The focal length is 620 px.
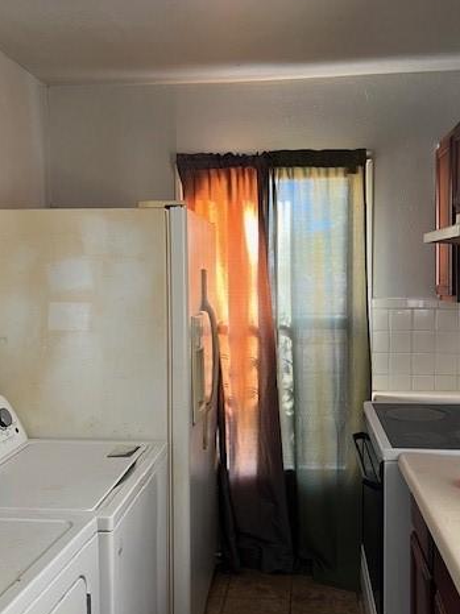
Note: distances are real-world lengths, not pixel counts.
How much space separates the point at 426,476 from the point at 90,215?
4.66ft

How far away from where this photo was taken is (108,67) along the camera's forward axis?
2843 mm

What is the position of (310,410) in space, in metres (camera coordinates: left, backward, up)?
(-0.38, -2.96, -0.49)

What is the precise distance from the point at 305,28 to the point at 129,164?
3.66ft

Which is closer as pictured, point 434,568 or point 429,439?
point 434,568

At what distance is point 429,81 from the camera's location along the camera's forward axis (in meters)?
2.88

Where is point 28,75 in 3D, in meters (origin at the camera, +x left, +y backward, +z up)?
(0.94, -2.91, 1.08)

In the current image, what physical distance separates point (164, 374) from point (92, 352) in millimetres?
270

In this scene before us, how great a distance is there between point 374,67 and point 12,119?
1.66 meters

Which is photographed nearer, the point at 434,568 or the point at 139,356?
the point at 434,568

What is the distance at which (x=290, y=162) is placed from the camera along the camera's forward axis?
2.90 m

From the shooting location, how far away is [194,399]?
7.67 ft

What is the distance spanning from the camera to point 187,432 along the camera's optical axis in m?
2.26

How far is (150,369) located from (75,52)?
1408mm

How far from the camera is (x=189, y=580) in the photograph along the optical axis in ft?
7.56

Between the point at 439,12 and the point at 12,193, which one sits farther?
the point at 12,193

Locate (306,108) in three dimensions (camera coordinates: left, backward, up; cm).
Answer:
(-37, -296, 96)

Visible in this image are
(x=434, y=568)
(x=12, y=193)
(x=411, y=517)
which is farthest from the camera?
(x=12, y=193)

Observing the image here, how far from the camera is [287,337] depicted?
2963mm

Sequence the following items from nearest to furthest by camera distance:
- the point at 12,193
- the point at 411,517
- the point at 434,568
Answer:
the point at 434,568
the point at 411,517
the point at 12,193

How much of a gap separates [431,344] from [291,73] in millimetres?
1450

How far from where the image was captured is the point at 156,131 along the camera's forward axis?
305 cm

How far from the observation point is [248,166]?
2.92 m
